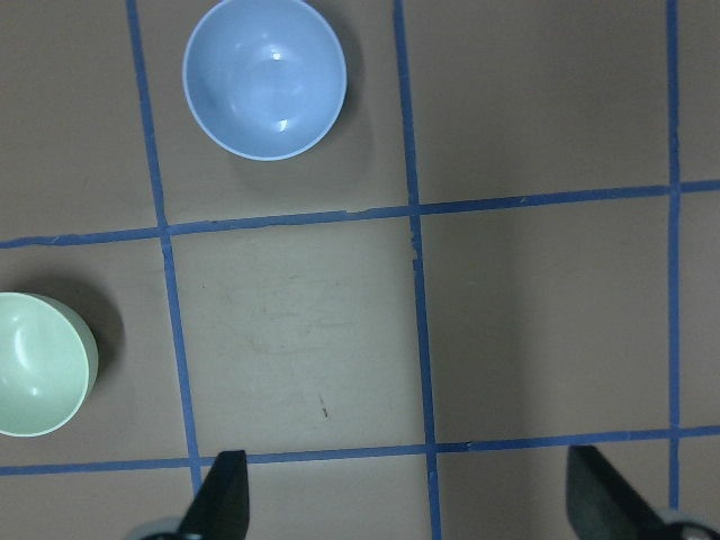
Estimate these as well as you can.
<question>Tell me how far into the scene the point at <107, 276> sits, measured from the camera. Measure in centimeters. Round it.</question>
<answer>51 cm</answer>
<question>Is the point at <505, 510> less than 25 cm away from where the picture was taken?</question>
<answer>no</answer>
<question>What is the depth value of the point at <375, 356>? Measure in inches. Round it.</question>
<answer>20 in</answer>
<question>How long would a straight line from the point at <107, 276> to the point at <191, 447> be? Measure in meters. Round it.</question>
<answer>0.19 m</answer>
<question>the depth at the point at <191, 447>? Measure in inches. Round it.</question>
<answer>21 in</answer>
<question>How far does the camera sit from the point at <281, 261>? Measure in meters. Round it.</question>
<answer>0.51 m</answer>
